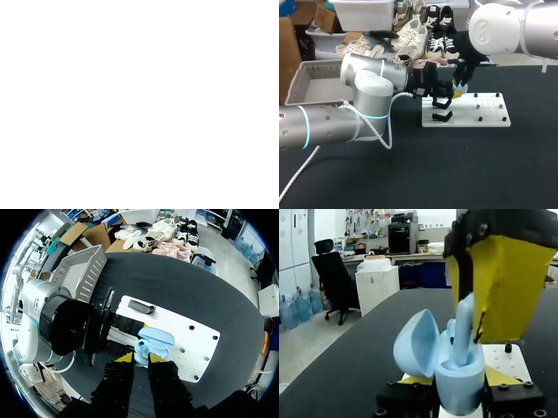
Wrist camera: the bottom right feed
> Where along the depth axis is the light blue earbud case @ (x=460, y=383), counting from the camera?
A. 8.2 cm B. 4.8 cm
A
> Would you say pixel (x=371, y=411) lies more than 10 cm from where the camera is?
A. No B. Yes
B
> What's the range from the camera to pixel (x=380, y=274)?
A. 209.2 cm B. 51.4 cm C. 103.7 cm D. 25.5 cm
A
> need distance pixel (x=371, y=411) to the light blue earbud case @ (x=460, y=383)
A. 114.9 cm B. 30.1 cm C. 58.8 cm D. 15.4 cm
D
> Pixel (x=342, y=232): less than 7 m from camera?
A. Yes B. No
A
